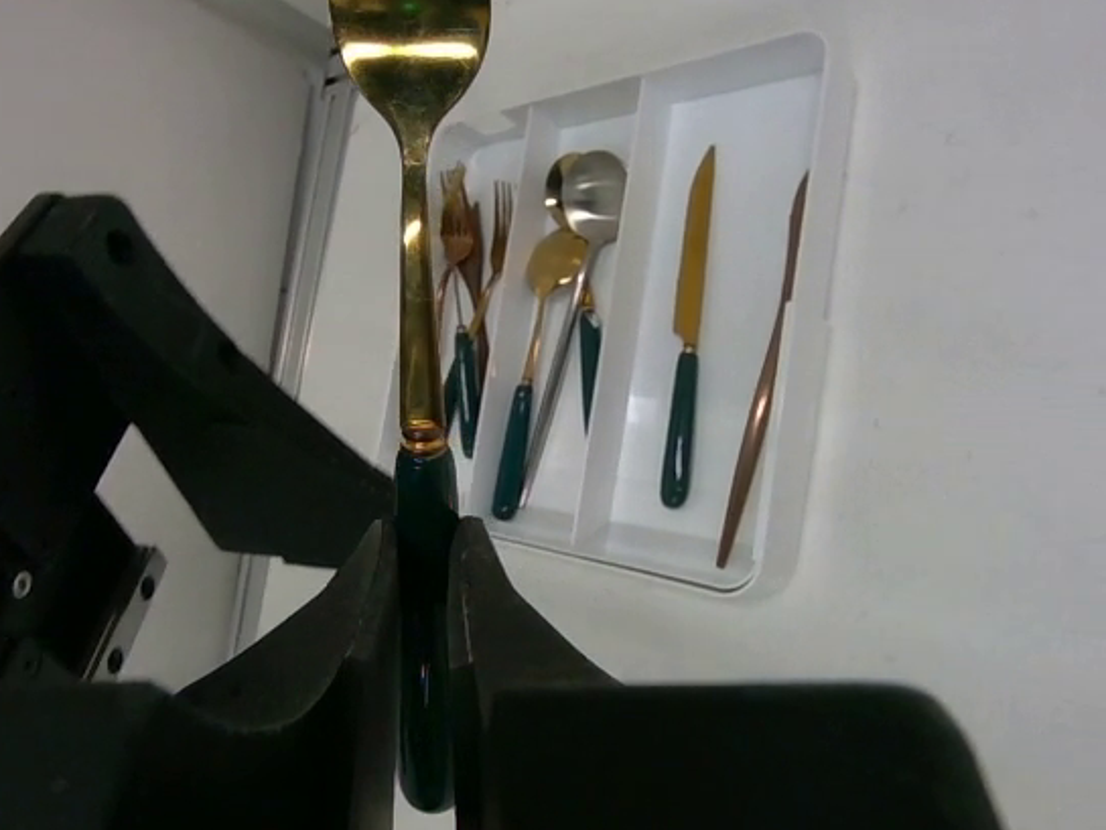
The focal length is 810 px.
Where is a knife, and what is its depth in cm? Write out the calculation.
Pixel: (674, 481)
Endpoints: (674, 506), (701, 162)
Size in pixels = √((701 − 674)² + (506 − 162)²) = 345 px
Real size ≈ 18.7 cm
Distance from the camera = focal length × real size ÷ size in pixels = 810 × 18.7 ÷ 345 = 43.9 cm
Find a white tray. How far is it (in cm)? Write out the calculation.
Pixel: (766, 102)
Endpoints: (598, 561), (648, 76)
Size in pixels = √((648 − 598)² + (561 − 76)²) = 488 px
Real size ≈ 26.7 cm
Distance from the camera = focal length × real size ÷ size in pixels = 810 × 26.7 ÷ 488 = 44.3 cm
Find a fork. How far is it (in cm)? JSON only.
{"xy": [408, 15], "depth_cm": 13.0}
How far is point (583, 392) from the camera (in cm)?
45.5
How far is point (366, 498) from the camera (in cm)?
18.3
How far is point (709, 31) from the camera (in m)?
0.448
